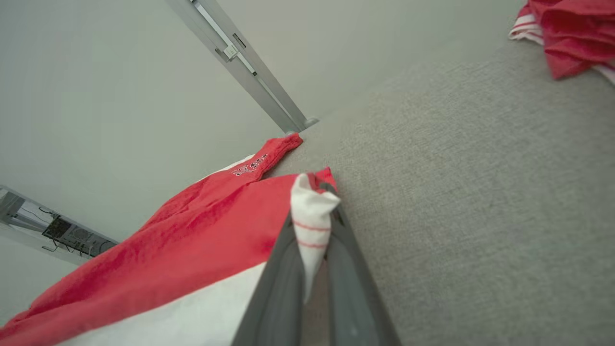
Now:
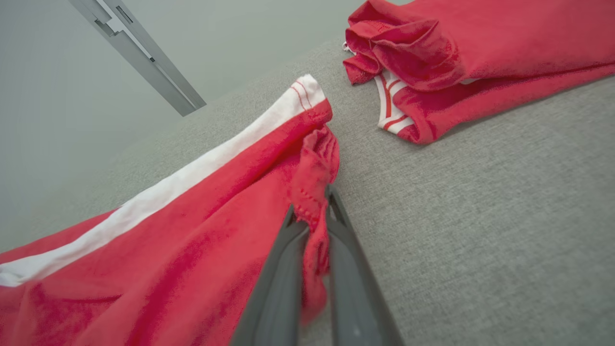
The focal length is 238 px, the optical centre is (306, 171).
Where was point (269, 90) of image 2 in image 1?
[413, 95]
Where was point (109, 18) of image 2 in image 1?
[226, 46]
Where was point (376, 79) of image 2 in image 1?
[600, 68]
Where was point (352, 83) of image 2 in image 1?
[557, 77]
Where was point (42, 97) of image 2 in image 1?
[171, 121]
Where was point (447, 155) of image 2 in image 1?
out of view
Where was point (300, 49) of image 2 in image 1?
[406, 52]
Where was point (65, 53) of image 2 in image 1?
[190, 81]
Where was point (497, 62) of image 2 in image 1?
out of view
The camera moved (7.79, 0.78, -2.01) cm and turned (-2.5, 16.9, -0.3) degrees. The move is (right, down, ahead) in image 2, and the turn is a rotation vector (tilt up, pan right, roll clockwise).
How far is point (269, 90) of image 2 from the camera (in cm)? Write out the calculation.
Same point in image 1: (413, 95)
Lens distortion: small
With the camera's turn undone = (413, 95) rotated by (2.5, -16.9, 0.3) degrees = (338, 90)
Parallax in x = 338 - 269 = 69 px
Pixels from centre = 338 - 306 = 32 px
Depth = (focal length * move right - pixels from centre * move ahead) / parallax = (238 * 7.79 - 32 * (-2.01)) / 69 = (1854.02 - (-64.32)) / 69 = 1918.34 / 69 = 27.8 cm
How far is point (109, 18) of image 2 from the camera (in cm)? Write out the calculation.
Same point in image 1: (226, 46)
Lens distortion: too large to triangulate
Depth by eye ~ 46.0 cm
